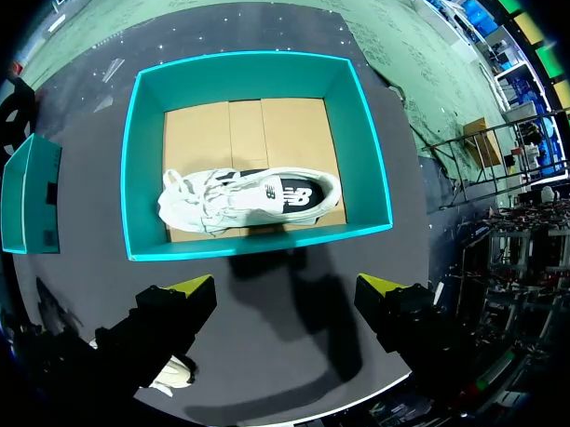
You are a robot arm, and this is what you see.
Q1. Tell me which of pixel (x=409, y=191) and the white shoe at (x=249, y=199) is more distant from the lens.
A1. Pixel (x=409, y=191).

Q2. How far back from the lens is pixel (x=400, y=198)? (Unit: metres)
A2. 0.427 metres.

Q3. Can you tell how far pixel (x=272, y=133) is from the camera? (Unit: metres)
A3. 0.367 metres.

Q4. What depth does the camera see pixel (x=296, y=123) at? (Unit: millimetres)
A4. 377 millimetres.

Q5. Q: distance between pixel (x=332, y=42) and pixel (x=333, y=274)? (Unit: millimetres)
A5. 1993 millimetres.

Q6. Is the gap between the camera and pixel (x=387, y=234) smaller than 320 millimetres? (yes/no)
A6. No.

